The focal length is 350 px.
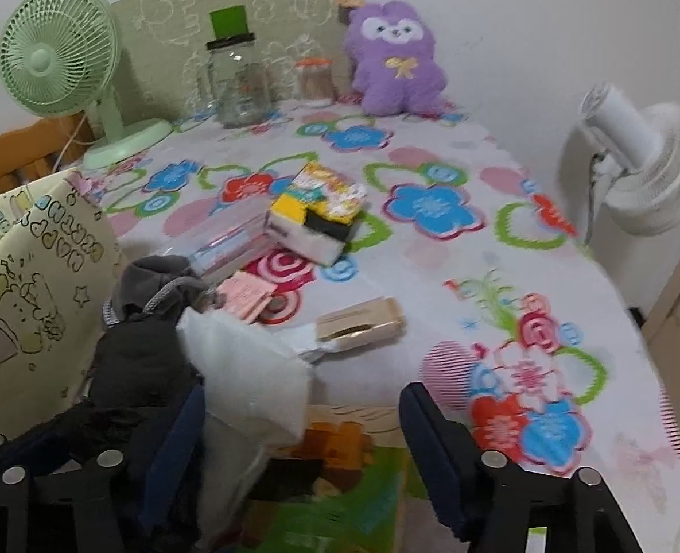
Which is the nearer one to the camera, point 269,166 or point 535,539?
point 535,539

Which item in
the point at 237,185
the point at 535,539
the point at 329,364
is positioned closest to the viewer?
the point at 535,539

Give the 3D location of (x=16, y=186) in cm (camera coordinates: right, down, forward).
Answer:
(-81.1, -25.2, 59.8)

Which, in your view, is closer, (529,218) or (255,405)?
(255,405)

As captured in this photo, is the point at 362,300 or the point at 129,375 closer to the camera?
the point at 129,375

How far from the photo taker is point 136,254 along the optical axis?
0.25m

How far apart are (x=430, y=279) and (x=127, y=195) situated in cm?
33.8

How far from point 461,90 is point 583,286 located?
19.89 inches

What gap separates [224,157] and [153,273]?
0.907ft

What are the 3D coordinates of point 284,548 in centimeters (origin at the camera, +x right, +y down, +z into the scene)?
(-1.6, 8.8, 8.9)

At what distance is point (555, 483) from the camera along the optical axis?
0.214ft

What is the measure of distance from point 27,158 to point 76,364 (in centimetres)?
77.2

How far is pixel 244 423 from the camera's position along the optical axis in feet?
0.37

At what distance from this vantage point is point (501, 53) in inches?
19.89

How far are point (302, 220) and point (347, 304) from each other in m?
0.06

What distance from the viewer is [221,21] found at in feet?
1.23

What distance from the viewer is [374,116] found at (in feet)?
1.51

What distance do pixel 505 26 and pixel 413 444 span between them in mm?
688

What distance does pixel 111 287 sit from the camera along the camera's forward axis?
193 mm

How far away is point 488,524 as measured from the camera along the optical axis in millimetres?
53

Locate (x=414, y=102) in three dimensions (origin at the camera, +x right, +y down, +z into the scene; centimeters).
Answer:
(10.9, -24.2, 44.5)

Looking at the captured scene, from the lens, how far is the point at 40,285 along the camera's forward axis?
13.0cm

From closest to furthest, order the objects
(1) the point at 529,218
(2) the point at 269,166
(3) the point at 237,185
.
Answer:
(1) the point at 529,218 < (3) the point at 237,185 < (2) the point at 269,166
